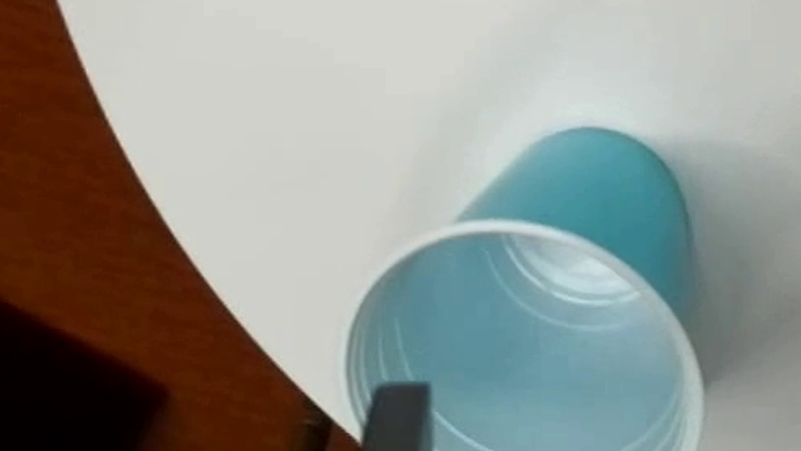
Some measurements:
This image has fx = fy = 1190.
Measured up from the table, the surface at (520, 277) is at 0 cm.
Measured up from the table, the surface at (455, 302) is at 3 cm.
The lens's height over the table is 37 cm.
